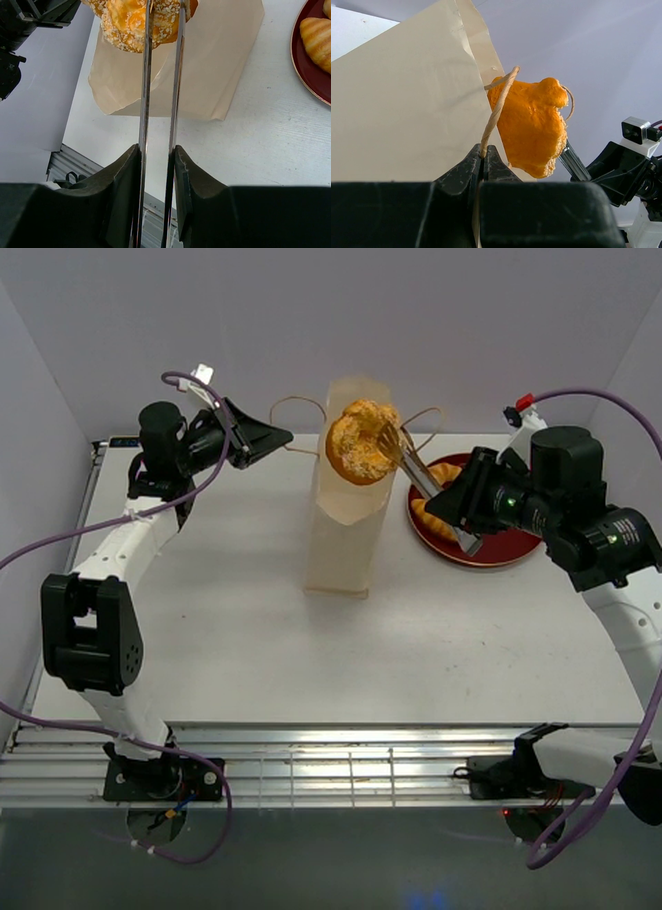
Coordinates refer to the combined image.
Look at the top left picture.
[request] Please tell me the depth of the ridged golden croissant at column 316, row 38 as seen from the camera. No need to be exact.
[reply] 35 cm.
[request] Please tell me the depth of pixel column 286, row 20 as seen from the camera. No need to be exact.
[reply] 42 cm.
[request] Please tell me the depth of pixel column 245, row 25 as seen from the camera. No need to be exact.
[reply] 39 cm.
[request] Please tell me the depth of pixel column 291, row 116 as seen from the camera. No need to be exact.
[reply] 40 cm.
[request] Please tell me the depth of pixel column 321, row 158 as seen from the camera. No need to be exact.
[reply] 37 cm.
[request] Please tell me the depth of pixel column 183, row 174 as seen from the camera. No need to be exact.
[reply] 9 cm.
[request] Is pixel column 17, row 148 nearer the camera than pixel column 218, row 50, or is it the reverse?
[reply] That would be pixel column 218, row 50.
